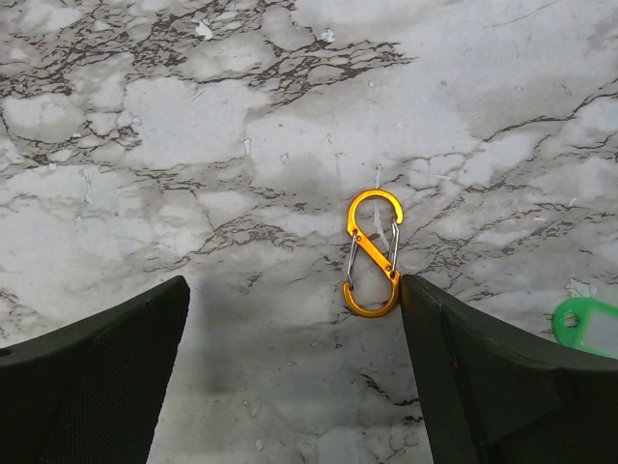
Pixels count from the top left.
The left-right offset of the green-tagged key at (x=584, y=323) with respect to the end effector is 11.3cm to the right.
